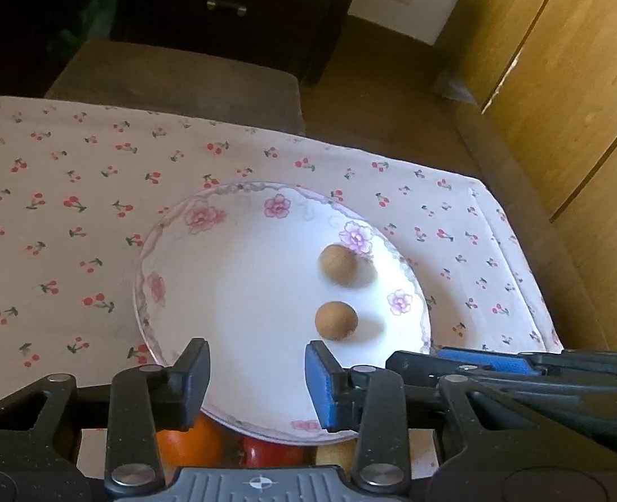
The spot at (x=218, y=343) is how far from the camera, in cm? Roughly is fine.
The depth is 24 cm.
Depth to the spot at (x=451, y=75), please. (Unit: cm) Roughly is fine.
123 cm, roughly.
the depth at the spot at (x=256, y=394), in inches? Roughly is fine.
9 in.
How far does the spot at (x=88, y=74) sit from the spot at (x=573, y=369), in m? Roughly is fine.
Around 0.49 m, point to point.
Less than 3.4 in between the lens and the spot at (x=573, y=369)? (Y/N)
N
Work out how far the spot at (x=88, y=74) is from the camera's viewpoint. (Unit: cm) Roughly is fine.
Estimated at 38 cm.
